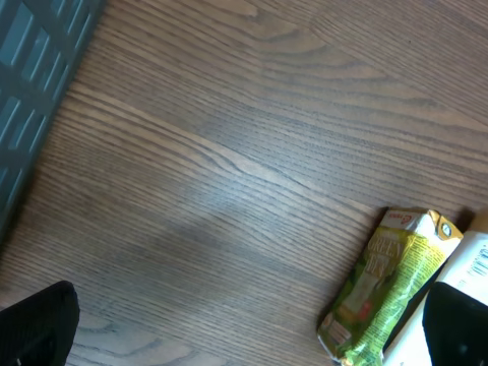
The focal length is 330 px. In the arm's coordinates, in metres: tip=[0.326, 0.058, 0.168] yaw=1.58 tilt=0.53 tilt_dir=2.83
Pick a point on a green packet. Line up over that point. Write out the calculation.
Green packet: pixel (417, 237)
Spot straight below the gripper: (204, 234)
Gap right in the picture ~ 0.153 m
Gap up in the picture ~ 0.002 m
Picture right, in the arm's axes = (cos(yaw), sin(yaw)) = (cos(1.58), sin(1.58)) = (-0.009, 1.000)
Picture up, in the arm's axes = (-sin(yaw), cos(yaw)) = (-1.000, -0.009)
Move = gap right * picture right + gap up * picture up = 0.153 * (-0.009, 1.000) + 0.002 * (-1.000, -0.009) = (-0.003, 0.153) m
Target = tip + move = (0.326, 0.058) + (-0.003, 0.153) = (0.323, 0.211) m
Length of the move = sqrt((-0.003)**2 + 0.153**2) = 0.153 m
Lined up before moving (within 0.02 m)? 0.153 >= 0.02, so no
